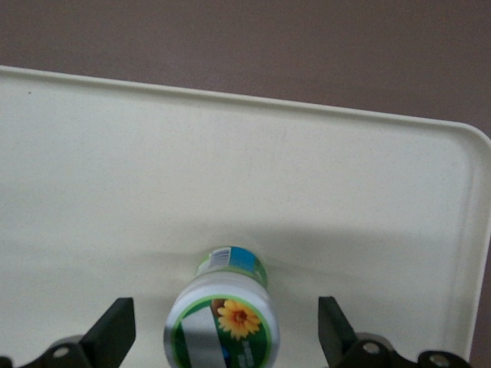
Input: displacement to the cream tray at (349,200), fingertip origin, gripper axes
Measure in millimetres. Number only. Use signs: + is right and down and forward.
Output: +82, -38, +74
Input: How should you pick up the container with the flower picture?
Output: Center your fingers on either side of it and close them gently so it doesn't roll or get crushed.
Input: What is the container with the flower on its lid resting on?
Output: A pale tray.
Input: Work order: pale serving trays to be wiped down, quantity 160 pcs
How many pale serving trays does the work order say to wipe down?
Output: The work order says to wipe down 160 pcs.
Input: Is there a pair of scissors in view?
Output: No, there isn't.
